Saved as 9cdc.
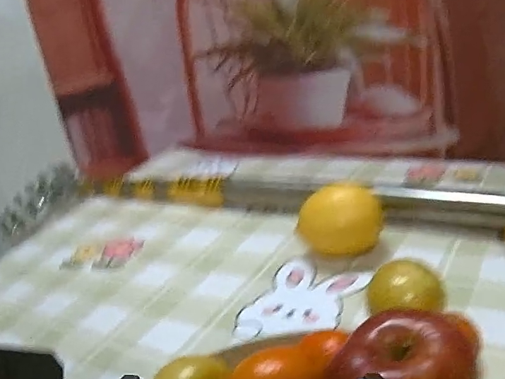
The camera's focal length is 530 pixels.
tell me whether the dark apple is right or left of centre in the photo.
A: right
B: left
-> A: right
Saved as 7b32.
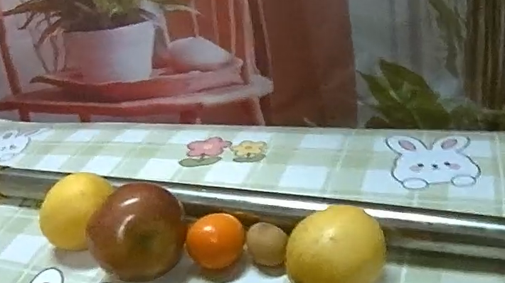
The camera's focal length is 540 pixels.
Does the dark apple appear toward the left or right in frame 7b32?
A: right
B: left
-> B: left
